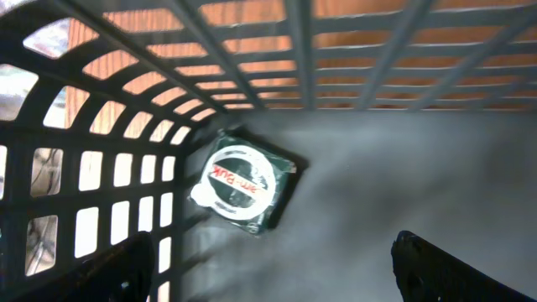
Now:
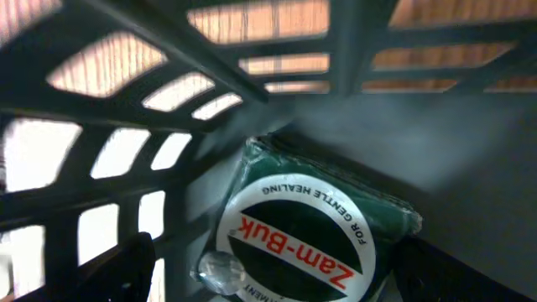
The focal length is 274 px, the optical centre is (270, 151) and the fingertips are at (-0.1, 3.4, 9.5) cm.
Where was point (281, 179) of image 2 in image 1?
[233, 148]
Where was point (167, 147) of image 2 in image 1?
[179, 133]
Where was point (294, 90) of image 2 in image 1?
[238, 107]
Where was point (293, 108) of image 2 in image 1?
[241, 118]
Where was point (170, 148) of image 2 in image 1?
[180, 133]
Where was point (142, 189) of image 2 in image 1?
[165, 152]
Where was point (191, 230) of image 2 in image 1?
[187, 182]
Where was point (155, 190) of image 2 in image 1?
[172, 155]
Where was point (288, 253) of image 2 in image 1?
[236, 184]
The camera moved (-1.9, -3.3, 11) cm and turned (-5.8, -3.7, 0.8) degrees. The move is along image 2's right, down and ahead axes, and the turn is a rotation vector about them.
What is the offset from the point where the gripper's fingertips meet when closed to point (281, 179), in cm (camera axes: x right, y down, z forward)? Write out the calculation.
Same point in image 1: (233, 148)
Lens distortion: small
Corrected for the turn = (233, 148) rotated by (5.8, 3.7, -0.8) degrees = (250, 121)
Parallax in y = 121 - 179 = -58 px
Pixels from centre = 121 - 151 = -30 px
Depth = (focal length × move down - pixels from centre × move ahead) / parallax = (274 × (-3.3) - (-30) × 11) / (-58) = (-904.2 - (-330)) / (-58) = -574.2 / (-58) = 9.9 cm
Right of the camera = (x - centre x) × depth / focal length = (281 - 270) × 9.9 / 274 = 0.4 cm
Down from the camera = (y - centre y) × depth / focal length = (179 - 151) × 9.9 / 274 = 1.0 cm
Offset = (right, down, depth) - fingertips = (0.4, 1.0, 9.9) - (-0.1, 3.4, 9.5) = (0.5, -2.4, 0.4) cm
Is that point where the fingertips would close? no
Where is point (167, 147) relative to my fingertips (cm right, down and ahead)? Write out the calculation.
Same point in image 1: (179, 133)
Lens distortion: small
Corrected for the turn = (179, 133) rotated by (5.8, 3.7, -0.8) degrees = (197, 107)
Parallax in y = 107 - 147 = -40 px
Pixels from centre = 107 - 151 = -44 px
Depth = (focal length × move down - pixels from centre × move ahead) / parallax = (274 × (-3.3) - (-44) × 11) / (-40) = (-904.2 - (-484)) / (-40) = -420.2 / (-40) = 10.5 cm
Right of the camera = (x - centre x) × depth / focal length = (167 - 270) × 10.5 / 274 = -3.9 cm
Down from the camera = (y - centre y) × depth / focal length = (147 - 151) × 10.5 / 274 = -0.2 cm
Offset = (right, down, depth) - fingertips = (-3.9, -0.2, 10.5) - (-0.1, 3.4, 9.5) = (-3.8, -3.6, 1.0) cm
Is that point where the fingertips would close? no
